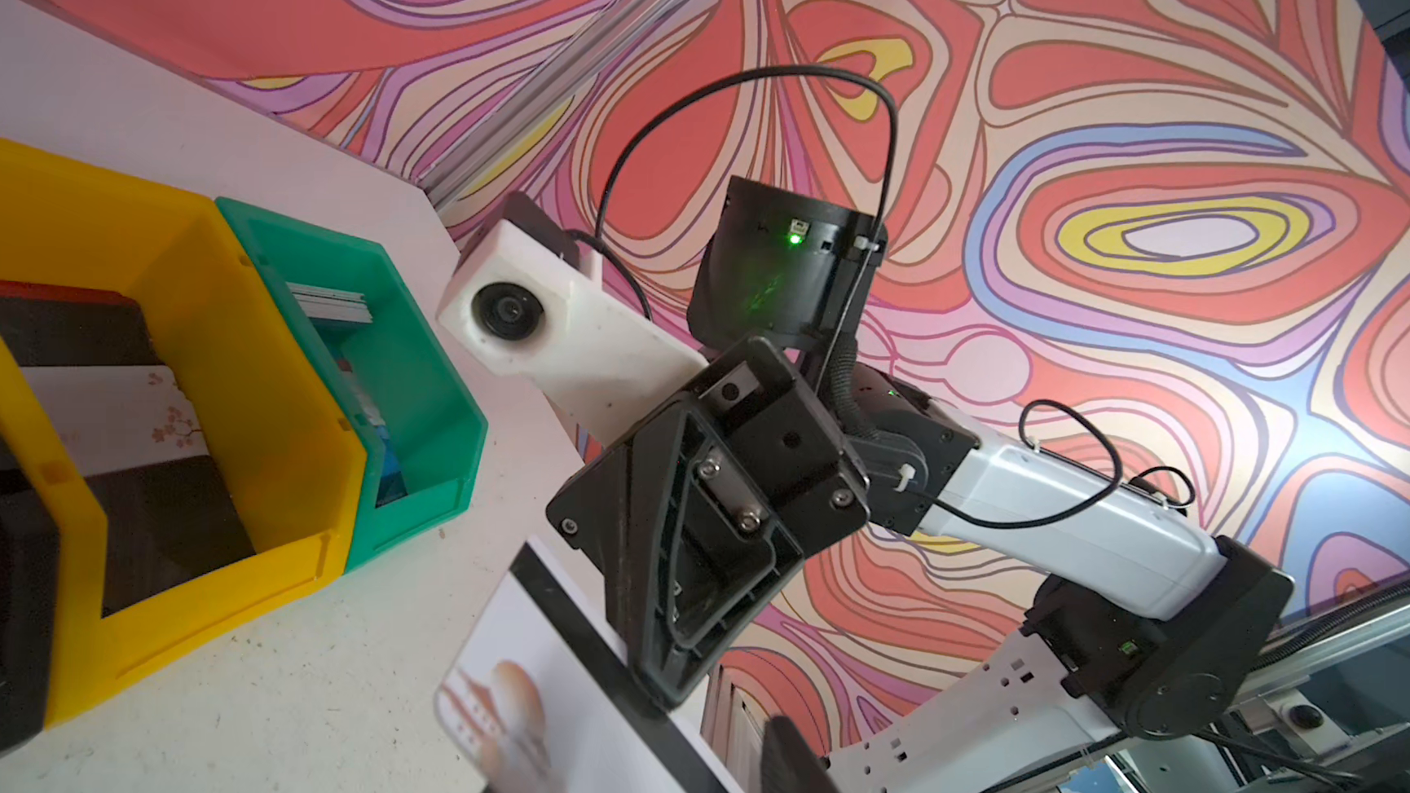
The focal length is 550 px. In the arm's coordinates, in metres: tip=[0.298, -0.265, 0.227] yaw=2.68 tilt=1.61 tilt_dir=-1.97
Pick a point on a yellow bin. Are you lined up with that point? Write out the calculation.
Yellow bin: pixel (117, 407)
Going straight down, the gripper lands at: (619, 770)
Error right in the image ≈ -0.138 m
Error up in the image ≈ 0.161 m
Image right, in the arm's axes = (cos(yaw), sin(yaw)) = (cos(2.68), sin(2.68)) = (-0.895, 0.445)
Image up, in the arm's axes = (-sin(yaw), cos(yaw)) = (-0.445, -0.895)
Move = error right × image right + error up × image up = -0.138 × (-0.895, 0.445) + 0.161 × (-0.445, -0.895) = (0.052, -0.206) m
New position = tip + move = (0.298, -0.265) + (0.052, -0.206) = (0.350, -0.471) m
Length of the move = √(0.052² + (-0.206)²) = 0.212 m
Lined up (within 0.02 m)? 0.212 ≥ 0.02, so no
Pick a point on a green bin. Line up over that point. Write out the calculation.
Green bin: pixel (334, 306)
Going straight down, the gripper lands at: (619, 770)
Error right in the image ≈ -0.137 m
Error up in the image ≈ 0.287 m
Image right, in the arm's axes = (cos(yaw), sin(yaw)) = (cos(2.68), sin(2.68)) = (-0.895, 0.445)
Image up, in the arm's axes = (-sin(yaw), cos(yaw)) = (-0.445, -0.895)
Move = error right × image right + error up × image up = -0.137 × (-0.895, 0.445) + 0.287 × (-0.445, -0.895) = (-0.005, -0.318) m
New position = tip + move = (0.298, -0.265) + (-0.005, -0.318) = (0.293, -0.583) m
Length of the move = √((-0.005)² + (-0.318)²) = 0.318 m
Lined up to begin with (within 0.02 m)? 0.318 ≥ 0.02, so no
